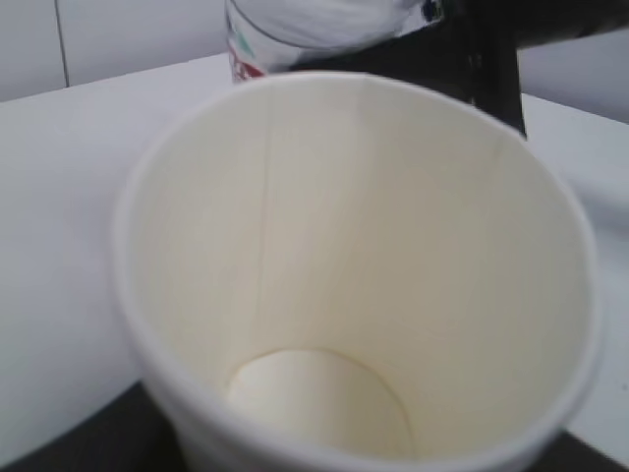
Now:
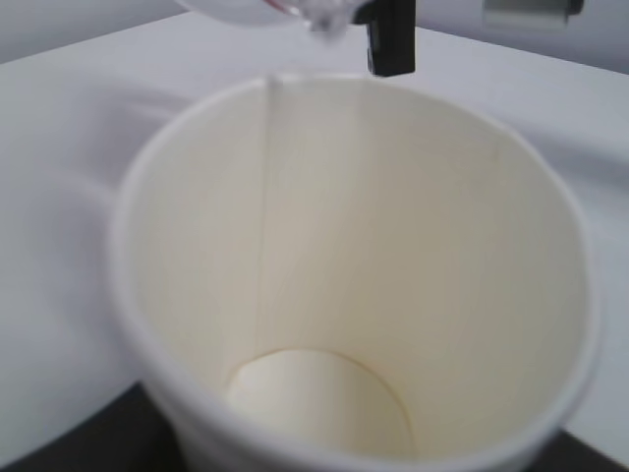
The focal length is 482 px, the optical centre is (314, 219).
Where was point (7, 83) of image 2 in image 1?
[80, 102]
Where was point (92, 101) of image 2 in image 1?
[157, 125]
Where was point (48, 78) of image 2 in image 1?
[118, 100]
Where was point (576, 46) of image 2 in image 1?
[623, 106]
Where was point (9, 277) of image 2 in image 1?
[77, 282]
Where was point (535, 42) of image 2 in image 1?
[581, 99]
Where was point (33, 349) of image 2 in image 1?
[98, 351]
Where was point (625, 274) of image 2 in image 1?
out of view
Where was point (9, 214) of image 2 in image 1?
[79, 224]
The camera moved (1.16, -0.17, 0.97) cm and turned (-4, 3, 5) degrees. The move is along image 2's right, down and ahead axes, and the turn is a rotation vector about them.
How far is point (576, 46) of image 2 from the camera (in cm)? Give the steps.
In image 1: (623, 106)
Lens distortion: small
Without the rotation = (623, 106) rotated by (4, -3, -5) degrees = (582, 49)
Parallax in x = 582 - 576 = 6 px, too small to triangulate
Depth by eye ≈ 55.7 cm
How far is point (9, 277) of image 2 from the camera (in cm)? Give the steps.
In image 1: (77, 282)
Lens distortion: small
Without the rotation = (77, 282) rotated by (4, -3, -5) degrees = (52, 271)
Parallax in x = 52 - 9 = 43 px
Pixels from centre = 52 - 314 = -262 px
Depth = (focal length · move right - pixels from centre · move ahead) / parallax = (482 · 1.16 - (-262) · 0.97) / 43 = (559.12 - (-254.14)) / 43 = 813.26 / 43 = 18.9 cm
